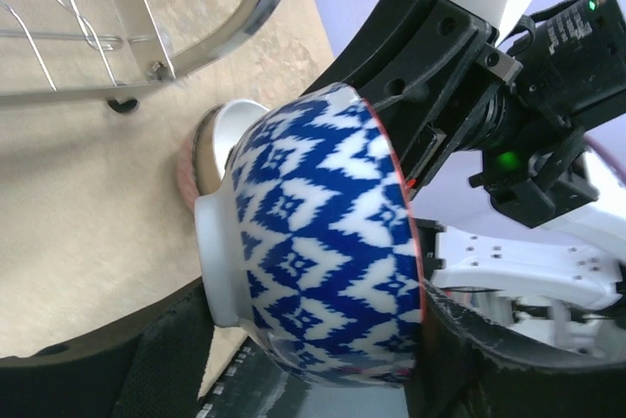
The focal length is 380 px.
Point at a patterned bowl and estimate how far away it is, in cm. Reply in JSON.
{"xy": [309, 250], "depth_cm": 9.6}
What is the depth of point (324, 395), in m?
0.46
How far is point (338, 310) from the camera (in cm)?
9.6
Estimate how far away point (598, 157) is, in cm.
31.6
